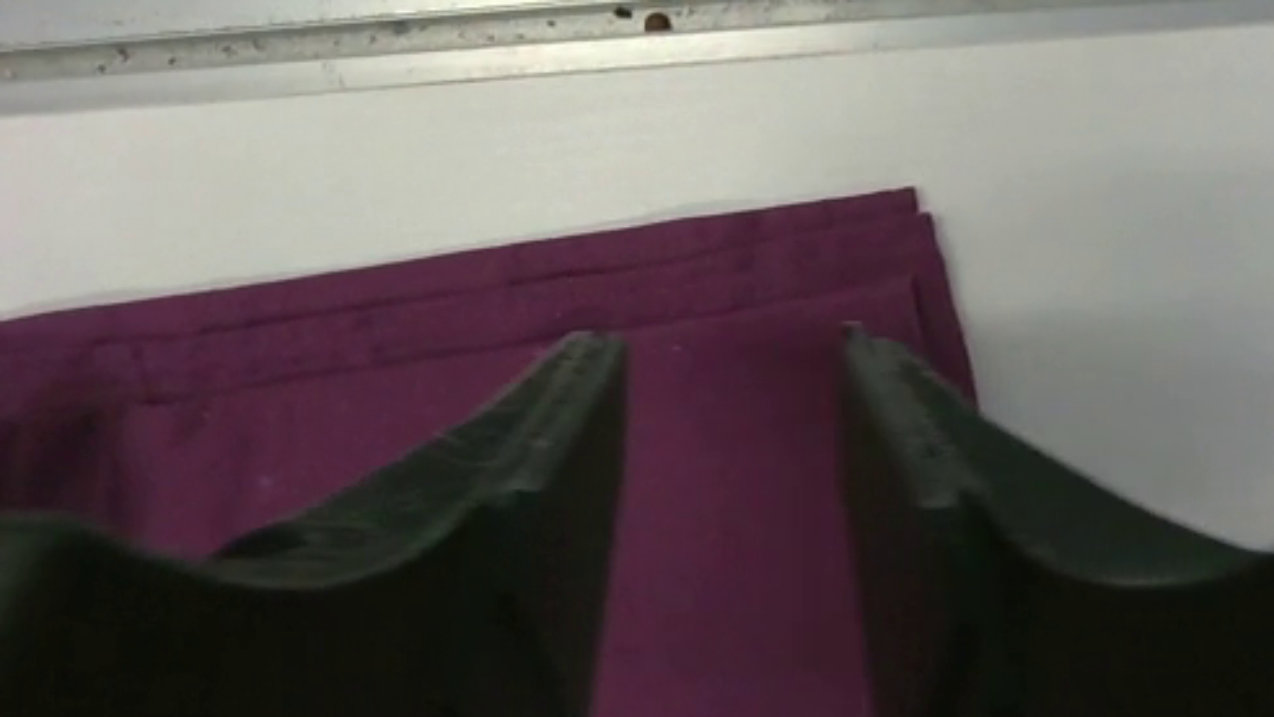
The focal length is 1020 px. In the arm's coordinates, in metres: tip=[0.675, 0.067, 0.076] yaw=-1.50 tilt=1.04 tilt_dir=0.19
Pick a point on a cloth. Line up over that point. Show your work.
Cloth: at (182, 423)
Where the gripper would land: (773, 352)
Gap right in the picture ≈ -0.130 m
Gap up in the picture ≈ -0.015 m
Picture right, in the arm's axes = (cos(yaw), sin(yaw)) = (cos(-1.50), sin(-1.50)) = (0.071, -0.997)
Picture up, in the arm's axes = (-sin(yaw), cos(yaw)) = (0.997, 0.071)
Move = gap right × picture right + gap up × picture up = -0.130 × (0.071, -0.997) + (-0.015) × (0.997, 0.071) = (-0.024, 0.129) m
Target = tip + move = (0.675, 0.067) + (-0.024, 0.129) = (0.651, 0.196) m
Distance to move = √((-0.024)² + 0.129²) = 0.131 m
Already lined up (within 0.02 m)? 0.131 ≥ 0.02, so no
